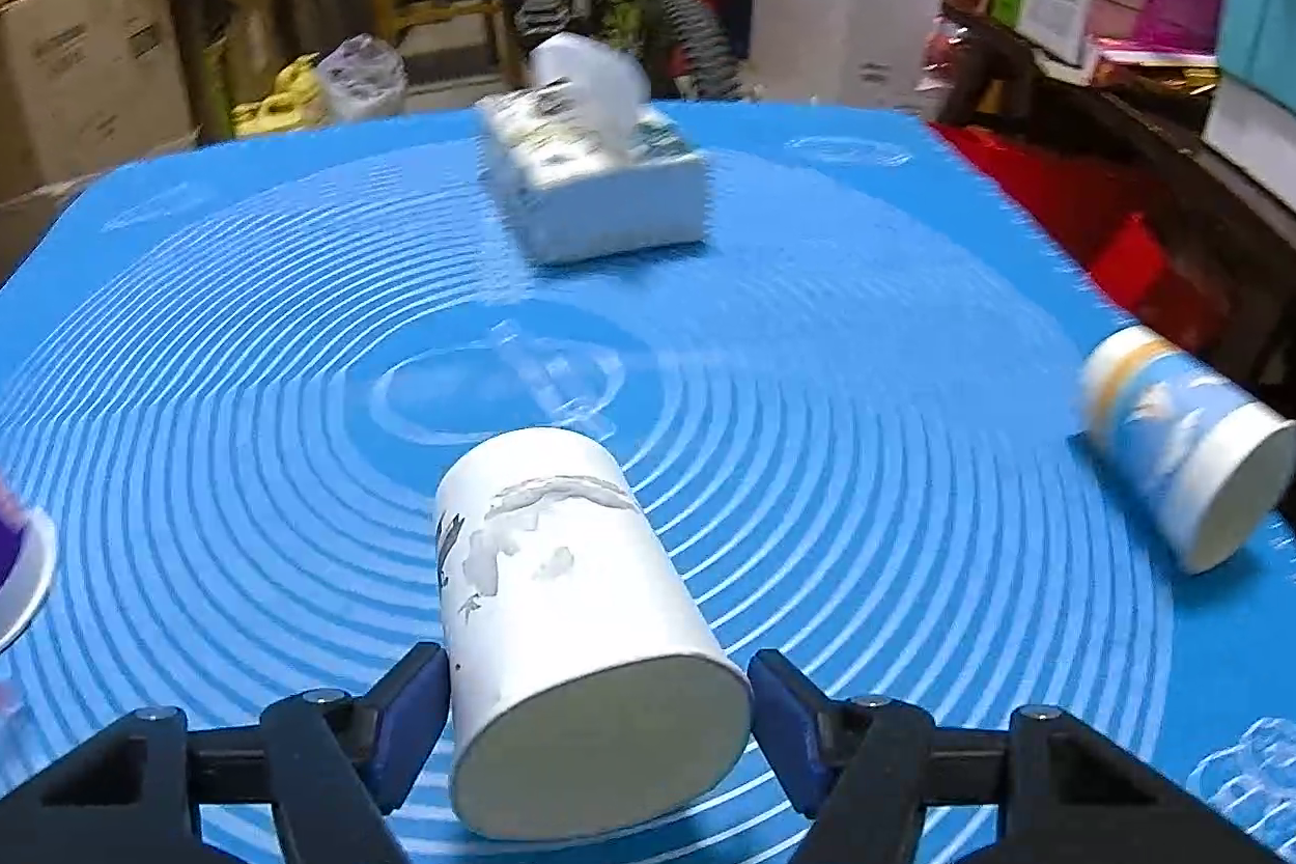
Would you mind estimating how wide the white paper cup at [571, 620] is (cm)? 4.9cm.
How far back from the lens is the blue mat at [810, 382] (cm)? 30.0cm.
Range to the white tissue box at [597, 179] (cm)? 33.3cm.
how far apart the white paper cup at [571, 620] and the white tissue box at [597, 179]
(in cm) 25.9cm.
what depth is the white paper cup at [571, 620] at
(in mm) 128mm.
